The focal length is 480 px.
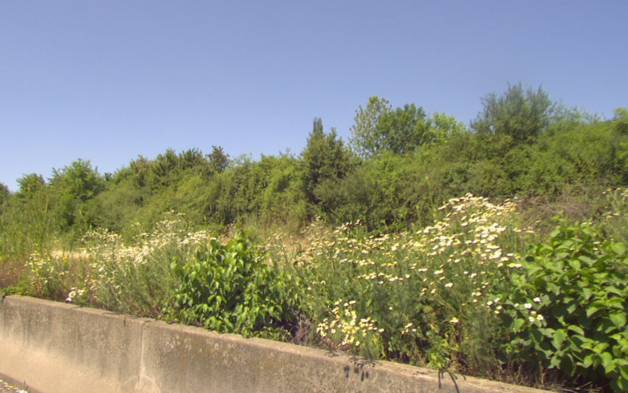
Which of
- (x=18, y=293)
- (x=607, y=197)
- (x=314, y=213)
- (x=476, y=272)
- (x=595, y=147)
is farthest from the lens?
(x=314, y=213)

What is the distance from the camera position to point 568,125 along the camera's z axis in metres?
27.3

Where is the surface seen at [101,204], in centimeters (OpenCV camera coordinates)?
(-2169, 76, 4667)

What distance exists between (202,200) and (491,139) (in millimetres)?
21699

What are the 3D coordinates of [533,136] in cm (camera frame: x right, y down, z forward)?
(1226, -326, 2857)

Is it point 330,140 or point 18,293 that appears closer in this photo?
point 18,293

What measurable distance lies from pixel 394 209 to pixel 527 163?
729 centimetres

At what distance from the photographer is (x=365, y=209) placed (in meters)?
27.1

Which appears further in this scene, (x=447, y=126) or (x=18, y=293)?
(x=447, y=126)

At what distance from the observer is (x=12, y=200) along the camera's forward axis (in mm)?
67208

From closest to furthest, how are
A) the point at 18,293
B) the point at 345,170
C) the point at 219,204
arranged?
1. the point at 18,293
2. the point at 345,170
3. the point at 219,204

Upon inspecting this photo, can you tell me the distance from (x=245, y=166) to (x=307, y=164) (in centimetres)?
584

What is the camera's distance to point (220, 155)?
41.1 m

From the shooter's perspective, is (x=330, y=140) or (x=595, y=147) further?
(x=330, y=140)

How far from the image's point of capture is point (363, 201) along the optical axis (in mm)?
27689

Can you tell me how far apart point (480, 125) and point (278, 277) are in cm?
2733

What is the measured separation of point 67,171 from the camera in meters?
56.2

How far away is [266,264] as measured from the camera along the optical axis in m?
3.50

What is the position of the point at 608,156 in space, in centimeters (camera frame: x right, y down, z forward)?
(1343, -171, 2354)

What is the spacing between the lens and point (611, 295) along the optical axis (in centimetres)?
224

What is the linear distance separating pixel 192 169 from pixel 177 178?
181cm

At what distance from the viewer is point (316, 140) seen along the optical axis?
3576 centimetres

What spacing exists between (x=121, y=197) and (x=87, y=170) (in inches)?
613
